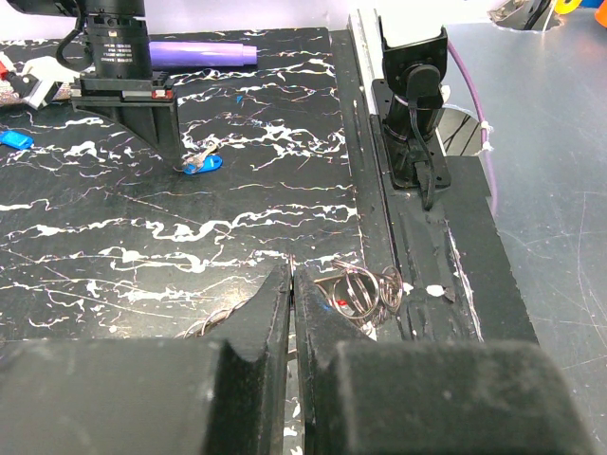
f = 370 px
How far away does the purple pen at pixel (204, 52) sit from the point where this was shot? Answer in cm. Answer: About 55.0 centimetres
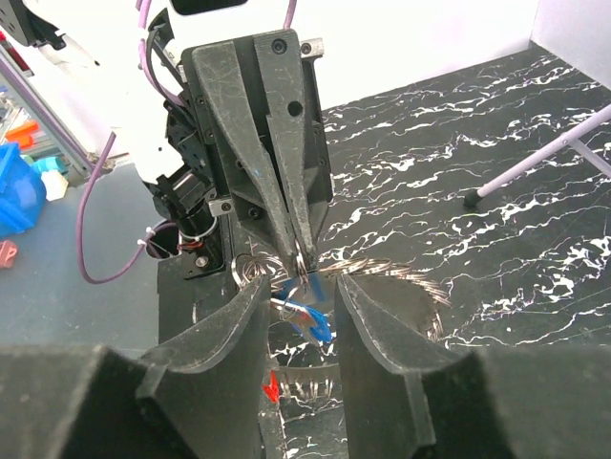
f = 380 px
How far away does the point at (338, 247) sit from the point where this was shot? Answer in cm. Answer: About 56.9 centimetres
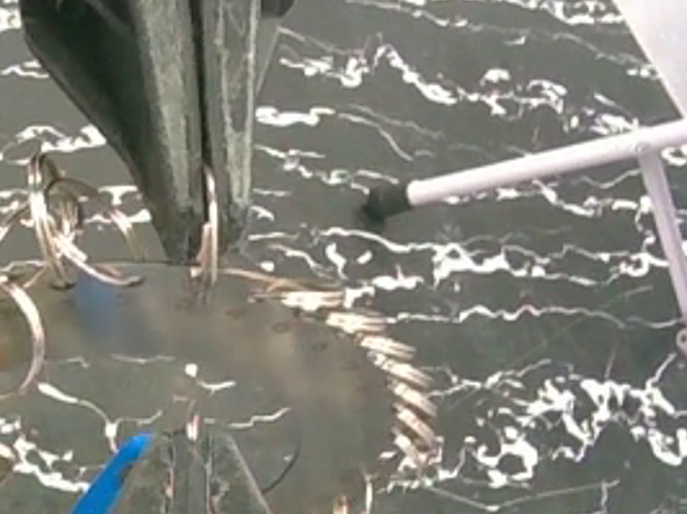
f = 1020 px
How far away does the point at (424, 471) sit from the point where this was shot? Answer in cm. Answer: About 52.9 centimetres
